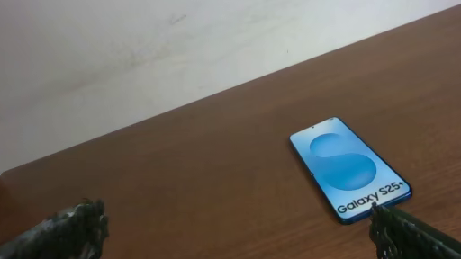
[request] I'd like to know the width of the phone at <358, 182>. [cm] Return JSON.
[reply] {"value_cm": 7.3}
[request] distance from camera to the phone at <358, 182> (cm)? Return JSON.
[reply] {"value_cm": 30.0}
